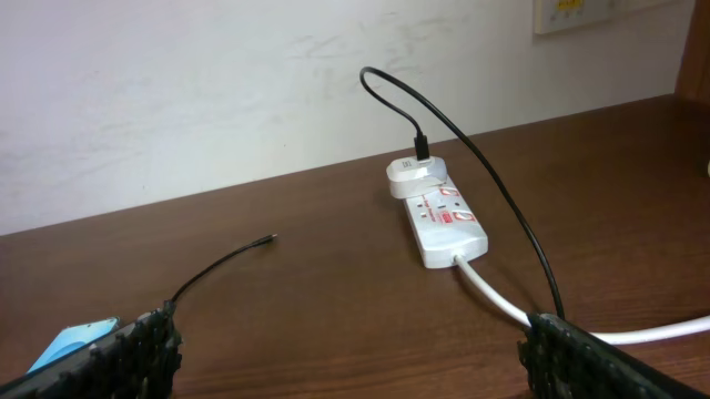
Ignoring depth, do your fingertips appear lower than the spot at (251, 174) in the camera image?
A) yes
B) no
A
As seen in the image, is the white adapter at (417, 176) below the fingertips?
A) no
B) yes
A
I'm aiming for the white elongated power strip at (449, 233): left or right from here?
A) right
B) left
A
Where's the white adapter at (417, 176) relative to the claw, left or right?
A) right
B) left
A
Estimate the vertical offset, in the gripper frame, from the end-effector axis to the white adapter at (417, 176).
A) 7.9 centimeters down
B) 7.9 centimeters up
A
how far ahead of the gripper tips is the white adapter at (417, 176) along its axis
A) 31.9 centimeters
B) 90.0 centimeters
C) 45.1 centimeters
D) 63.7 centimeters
A
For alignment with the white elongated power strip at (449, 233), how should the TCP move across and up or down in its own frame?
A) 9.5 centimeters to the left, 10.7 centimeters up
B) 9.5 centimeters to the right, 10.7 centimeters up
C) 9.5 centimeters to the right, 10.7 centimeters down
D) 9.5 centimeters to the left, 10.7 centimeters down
C
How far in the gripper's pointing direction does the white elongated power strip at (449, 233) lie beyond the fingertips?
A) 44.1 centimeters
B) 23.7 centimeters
B
